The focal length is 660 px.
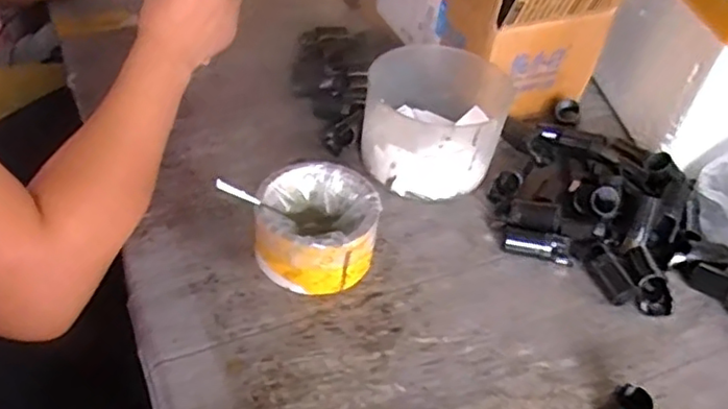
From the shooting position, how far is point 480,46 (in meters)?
0.57

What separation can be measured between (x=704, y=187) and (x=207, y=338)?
407 millimetres

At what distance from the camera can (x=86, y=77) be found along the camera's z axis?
629 millimetres

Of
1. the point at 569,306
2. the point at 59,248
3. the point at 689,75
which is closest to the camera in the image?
the point at 59,248

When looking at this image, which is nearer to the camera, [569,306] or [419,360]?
[419,360]

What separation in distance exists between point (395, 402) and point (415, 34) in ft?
1.25

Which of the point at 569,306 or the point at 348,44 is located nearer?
the point at 569,306

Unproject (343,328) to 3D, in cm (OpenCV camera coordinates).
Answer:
(-1.4, 8.2, 43.5)

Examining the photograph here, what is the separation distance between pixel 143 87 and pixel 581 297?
360mm

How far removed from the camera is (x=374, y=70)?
20.68 inches

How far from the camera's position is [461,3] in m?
0.57

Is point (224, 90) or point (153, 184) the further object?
point (224, 90)

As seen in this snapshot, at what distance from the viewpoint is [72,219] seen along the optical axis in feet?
1.40

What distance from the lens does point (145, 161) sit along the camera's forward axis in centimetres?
49.5

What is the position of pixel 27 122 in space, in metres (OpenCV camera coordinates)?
(-0.416, -0.101, 0.789)

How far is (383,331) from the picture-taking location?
0.44 meters

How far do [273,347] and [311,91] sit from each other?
0.29 metres

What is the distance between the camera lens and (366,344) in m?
0.43

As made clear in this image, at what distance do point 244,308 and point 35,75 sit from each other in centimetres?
122.1

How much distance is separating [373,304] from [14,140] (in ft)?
1.85

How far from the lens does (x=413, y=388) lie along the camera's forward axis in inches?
16.08

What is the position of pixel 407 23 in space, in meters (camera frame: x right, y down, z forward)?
(0.042, -0.178, 0.657)

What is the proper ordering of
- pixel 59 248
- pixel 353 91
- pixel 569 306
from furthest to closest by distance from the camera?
pixel 353 91 → pixel 569 306 → pixel 59 248
